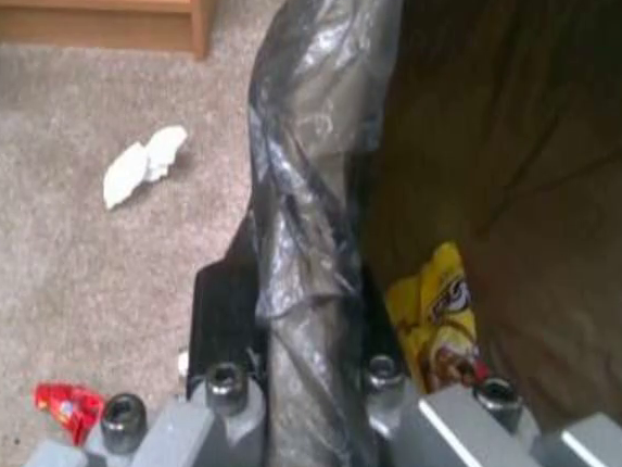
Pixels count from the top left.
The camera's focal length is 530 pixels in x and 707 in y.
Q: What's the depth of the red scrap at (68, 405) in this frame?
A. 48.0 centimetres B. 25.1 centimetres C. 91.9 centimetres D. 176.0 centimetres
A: A
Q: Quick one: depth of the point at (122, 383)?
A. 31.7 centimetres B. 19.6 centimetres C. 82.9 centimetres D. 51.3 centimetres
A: D
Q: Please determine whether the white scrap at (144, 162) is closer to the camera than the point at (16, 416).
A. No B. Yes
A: A
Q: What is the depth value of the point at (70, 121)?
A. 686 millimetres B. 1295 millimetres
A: A
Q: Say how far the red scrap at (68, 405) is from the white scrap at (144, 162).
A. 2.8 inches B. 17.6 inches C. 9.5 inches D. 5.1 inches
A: C
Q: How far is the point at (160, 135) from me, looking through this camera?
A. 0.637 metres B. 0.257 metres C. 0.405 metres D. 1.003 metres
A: A
